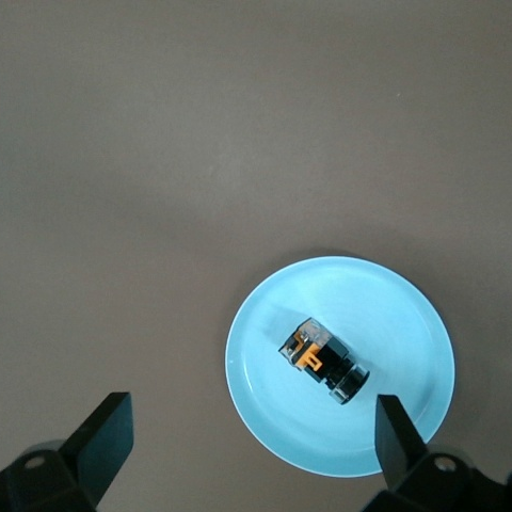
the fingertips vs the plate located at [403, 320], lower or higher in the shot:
Lower.
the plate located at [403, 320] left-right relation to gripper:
Right.
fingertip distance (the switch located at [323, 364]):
16.1 cm.
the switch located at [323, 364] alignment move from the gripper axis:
Right by 4.4 cm, then down by 3.1 cm.
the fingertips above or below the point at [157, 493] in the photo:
Above.
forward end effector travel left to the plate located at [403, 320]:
17.2 cm.
